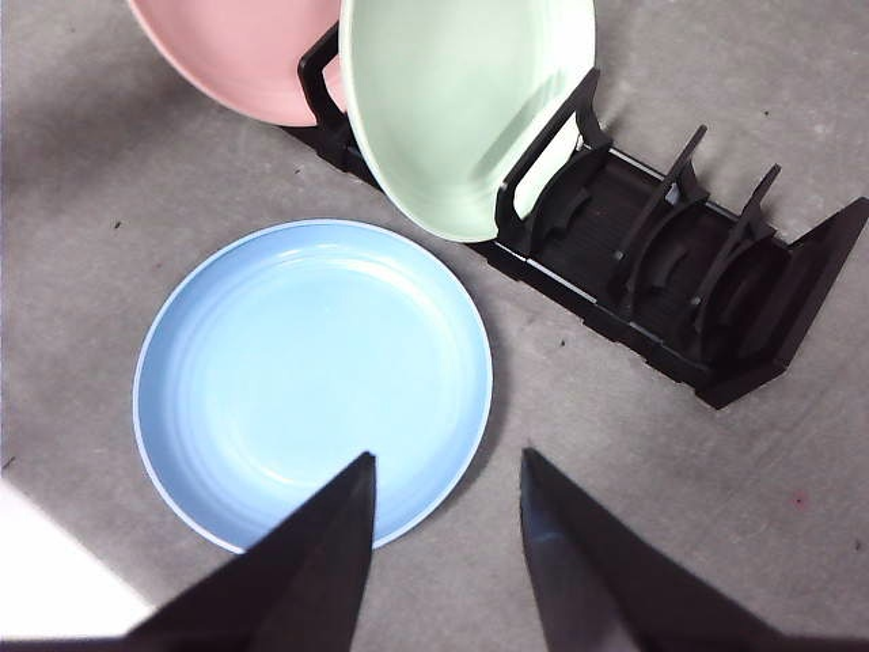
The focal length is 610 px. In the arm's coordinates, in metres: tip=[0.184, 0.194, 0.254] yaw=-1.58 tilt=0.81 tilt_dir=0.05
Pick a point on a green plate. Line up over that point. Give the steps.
Green plate: at (460, 110)
Spot straight below the gripper: (465, 559)
Gap right in the picture ≈ -0.001 m
Gap up in the picture ≈ 0.252 m
Picture right, in the arm's axes = (cos(yaw), sin(yaw)) = (cos(-1.58), sin(-1.58)) = (-0.009, -1.000)
Picture up, in the arm's axes = (-sin(yaw), cos(yaw)) = (1.000, -0.009)
Move = gap right × picture right + gap up × picture up = -0.001 × (-0.009, -1.000) + 0.252 × (1.000, -0.009) = (0.252, -0.001) m
New position = tip + move = (0.184, 0.194) + (0.252, -0.001) = (0.436, 0.193) m
Distance to move = √(0.252² + (-0.001)²) = 0.252 m
Lined up before moving (within 0.02 m)? 0.252 ≥ 0.02, so no
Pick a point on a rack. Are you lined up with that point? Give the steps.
Rack: at (678, 270)
Spot straight below the gripper: (465, 559)
Gap right in the picture ≈ 0.138 m
Gap up in the picture ≈ 0.176 m
Picture right, in the arm's axes = (cos(yaw), sin(yaw)) = (cos(-1.58), sin(-1.58)) = (-0.009, -1.000)
Picture up, in the arm's axes = (-sin(yaw), cos(yaw)) = (1.000, -0.009)
Move = gap right × picture right + gap up × picture up = 0.138 × (-0.009, -1.000) + 0.176 × (1.000, -0.009) = (0.175, -0.140) m
New position = tip + move = (0.184, 0.194) + (0.175, -0.140) = (0.359, 0.054) m
Distance to move = √(0.175² + (-0.140)²) = 0.224 m
Lined up (within 0.02 m)? 0.224 ≥ 0.02, so no
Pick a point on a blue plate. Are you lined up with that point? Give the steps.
Blue plate: at (312, 379)
Spot straight below the gripper: (465, 559)
Gap right in the picture ≈ -0.092 m
Gap up in the picture ≈ 0.100 m
Picture right, in the arm's axes = (cos(yaw), sin(yaw)) = (cos(-1.58), sin(-1.58)) = (-0.009, -1.000)
Picture up, in the arm's axes = (-sin(yaw), cos(yaw)) = (1.000, -0.009)
Move = gap right × picture right + gap up × picture up = -0.092 × (-0.009, -1.000) + 0.100 × (1.000, -0.009) = (0.101, 0.091) m
New position = tip + move = (0.184, 0.194) + (0.101, 0.091) = (0.285, 0.285) m
Distance to move = √(0.101² + 0.091²) = 0.136 m
Lined up (within 0.02 m)? 0.136 ≥ 0.02, so no
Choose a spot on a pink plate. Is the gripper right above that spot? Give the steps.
Pink plate: at (251, 48)
Spot straight below the gripper: (465, 559)
Gap right in the picture ≈ -0.136 m
Gap up in the picture ≈ 0.301 m
Picture right, in the arm's axes = (cos(yaw), sin(yaw)) = (cos(-1.58), sin(-1.58)) = (-0.009, -1.000)
Picture up, in the arm's axes = (-sin(yaw), cos(yaw)) = (1.000, -0.009)
Move = gap right × picture right + gap up × picture up = -0.136 × (-0.009, -1.000) + 0.301 × (1.000, -0.009) = (0.302, 0.133) m
New position = tip + move = (0.184, 0.194) + (0.302, 0.133) = (0.486, 0.327) m
Distance to move = √(0.302² + 0.133²) = 0.330 m
Lined up (within 0.02 m)? 0.330 ≥ 0.02, so no
